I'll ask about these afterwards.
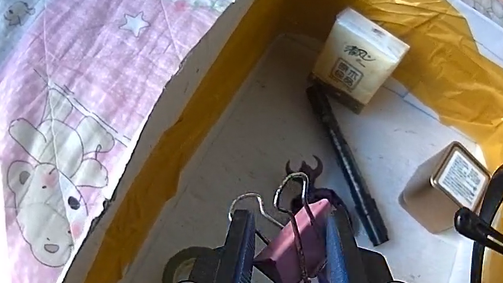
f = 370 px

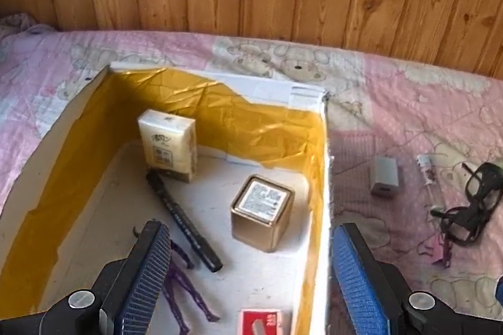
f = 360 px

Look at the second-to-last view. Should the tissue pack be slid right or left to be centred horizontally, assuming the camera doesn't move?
Left
